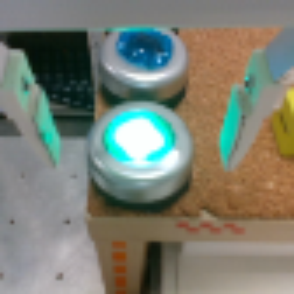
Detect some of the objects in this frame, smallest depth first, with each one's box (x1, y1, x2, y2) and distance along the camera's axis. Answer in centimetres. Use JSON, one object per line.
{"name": "round silver push light", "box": [88, 102, 192, 210], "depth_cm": 21.9}
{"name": "round silver push light", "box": [98, 28, 189, 102], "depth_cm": 26.3}
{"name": "black keyboard", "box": [7, 32, 94, 112], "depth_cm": 199.8}

